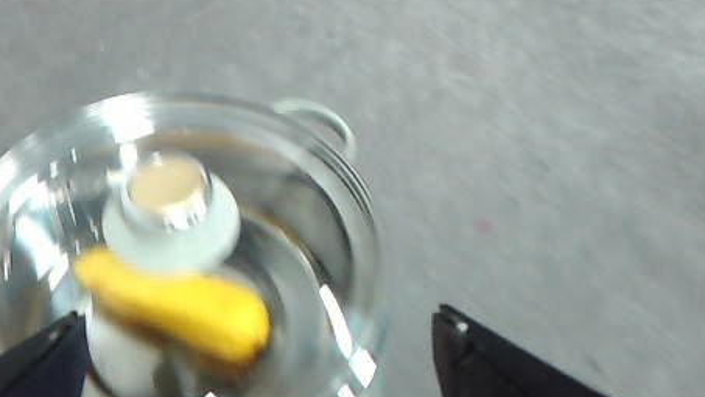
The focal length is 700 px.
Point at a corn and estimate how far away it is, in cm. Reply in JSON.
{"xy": [175, 301], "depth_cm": 42.7}
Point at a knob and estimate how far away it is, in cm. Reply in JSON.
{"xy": [168, 203], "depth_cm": 34.2}
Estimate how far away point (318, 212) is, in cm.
45.1
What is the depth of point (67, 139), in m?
0.430
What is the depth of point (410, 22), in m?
0.721
